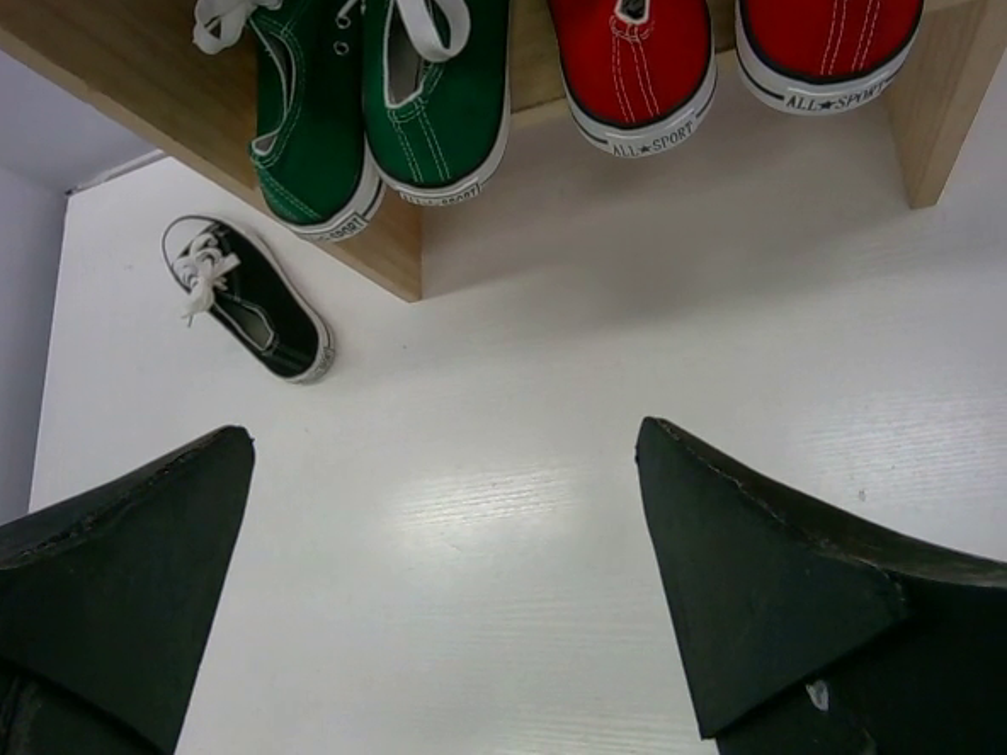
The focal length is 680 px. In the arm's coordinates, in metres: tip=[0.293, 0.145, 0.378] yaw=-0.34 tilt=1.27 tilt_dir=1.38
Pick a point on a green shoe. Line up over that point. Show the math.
Green shoe: at (438, 107)
Going straight down, the gripper lands at: (693, 545)
Error right in the image ~ -0.035 m
Error up in the image ~ 0.154 m
Image right, in the arm's axes = (cos(yaw), sin(yaw)) = (cos(-0.34), sin(-0.34)) = (0.943, -0.333)
Image up, in the arm's axes = (-sin(yaw), cos(yaw)) = (0.333, 0.943)
Move = error right * image right + error up * image up = -0.035 * (0.943, -0.333) + 0.154 * (0.333, 0.943) = (0.018, 0.157) m
Target = tip + move = (0.293, 0.145) + (0.018, 0.157) = (0.311, 0.302) m
Length of the move = sqrt(0.018**2 + 0.157**2) = 0.158 m
Lined up before the move (within 0.02 m)? 0.158 >= 0.02, so no
